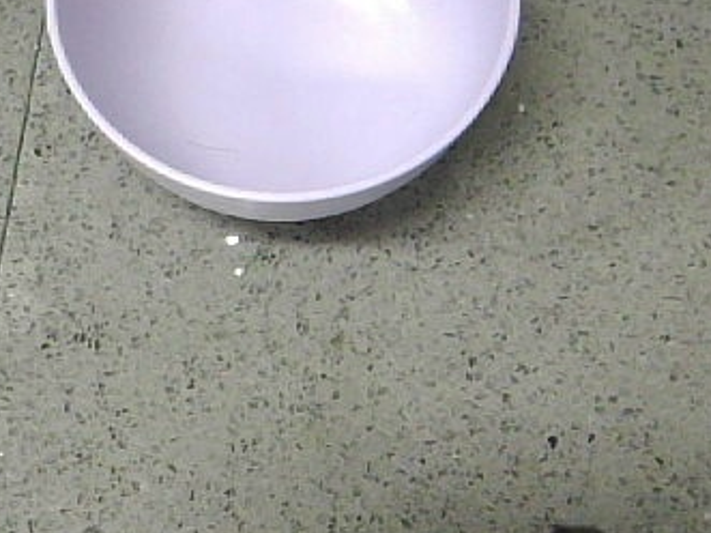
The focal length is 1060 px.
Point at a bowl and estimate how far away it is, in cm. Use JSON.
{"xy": [282, 26], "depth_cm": 35.0}
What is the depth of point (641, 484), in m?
0.315
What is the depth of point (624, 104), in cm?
35.6
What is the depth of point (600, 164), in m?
0.348
